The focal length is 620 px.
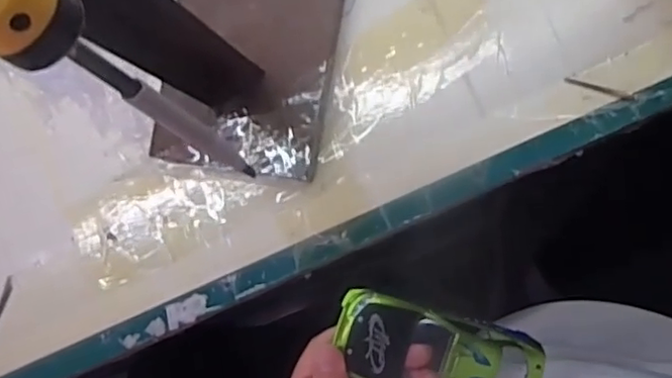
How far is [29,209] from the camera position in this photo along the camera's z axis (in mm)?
425

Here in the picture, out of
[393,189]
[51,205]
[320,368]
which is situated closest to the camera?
[320,368]

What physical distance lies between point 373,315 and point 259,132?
0.13 meters

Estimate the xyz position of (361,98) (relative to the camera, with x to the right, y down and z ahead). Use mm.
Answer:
(17, -53, 377)

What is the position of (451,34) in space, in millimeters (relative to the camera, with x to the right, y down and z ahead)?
(69, -90, 369)

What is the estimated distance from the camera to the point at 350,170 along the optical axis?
1.233ft

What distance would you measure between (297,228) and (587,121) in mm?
181

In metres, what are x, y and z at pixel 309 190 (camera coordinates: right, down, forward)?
(-0.014, 0.002, 0.379)

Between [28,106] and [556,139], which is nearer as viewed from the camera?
[556,139]

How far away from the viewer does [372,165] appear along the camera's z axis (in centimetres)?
37.5

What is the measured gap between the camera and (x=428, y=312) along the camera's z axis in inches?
13.58

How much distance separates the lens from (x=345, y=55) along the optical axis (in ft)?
1.25

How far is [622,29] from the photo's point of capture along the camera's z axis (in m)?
0.34

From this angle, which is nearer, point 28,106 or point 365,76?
point 365,76

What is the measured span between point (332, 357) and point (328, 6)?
0.667 ft

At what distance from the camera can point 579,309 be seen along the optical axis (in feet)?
1.79

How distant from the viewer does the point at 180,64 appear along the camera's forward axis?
0.32 m

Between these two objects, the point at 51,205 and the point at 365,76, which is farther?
the point at 51,205

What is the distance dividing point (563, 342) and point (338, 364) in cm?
29.6

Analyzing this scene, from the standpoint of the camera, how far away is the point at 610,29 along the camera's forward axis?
344mm

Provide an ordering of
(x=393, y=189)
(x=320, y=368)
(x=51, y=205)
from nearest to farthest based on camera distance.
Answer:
(x=320, y=368)
(x=393, y=189)
(x=51, y=205)

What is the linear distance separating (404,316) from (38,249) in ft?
0.78

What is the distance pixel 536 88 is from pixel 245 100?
0.17m
